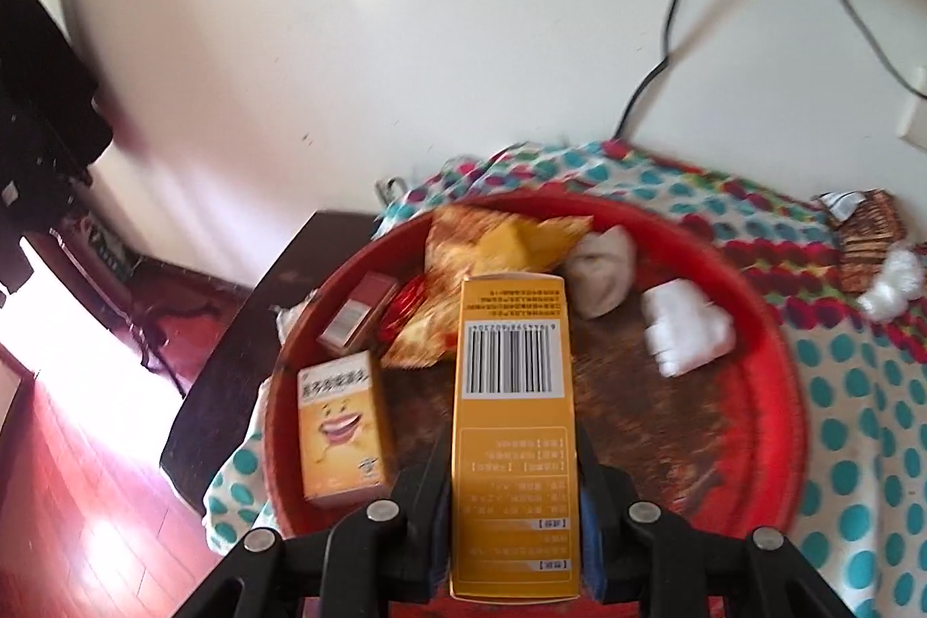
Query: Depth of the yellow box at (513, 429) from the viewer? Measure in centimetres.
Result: 9.9cm.
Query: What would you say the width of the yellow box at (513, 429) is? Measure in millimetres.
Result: 29mm.
